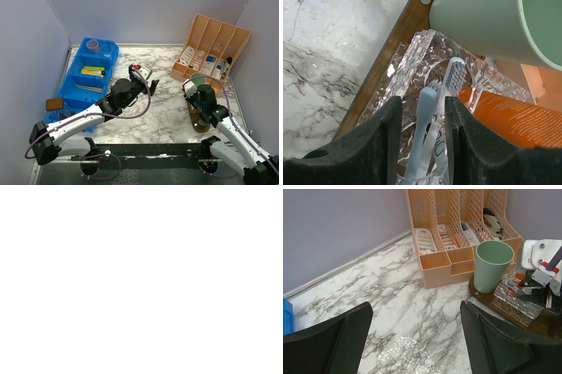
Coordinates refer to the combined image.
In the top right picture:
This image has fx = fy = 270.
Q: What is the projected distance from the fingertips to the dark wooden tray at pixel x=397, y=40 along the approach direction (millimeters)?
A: 91 mm
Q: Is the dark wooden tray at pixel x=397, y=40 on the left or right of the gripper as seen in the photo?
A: left
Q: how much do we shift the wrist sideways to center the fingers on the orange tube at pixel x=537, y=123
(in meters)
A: 0.066 m to the right
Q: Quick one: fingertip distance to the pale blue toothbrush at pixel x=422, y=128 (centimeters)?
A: 2.5 cm
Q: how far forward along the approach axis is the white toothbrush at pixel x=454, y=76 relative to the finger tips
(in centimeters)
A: 2.0 cm
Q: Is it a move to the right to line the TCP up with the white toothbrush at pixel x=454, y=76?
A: yes
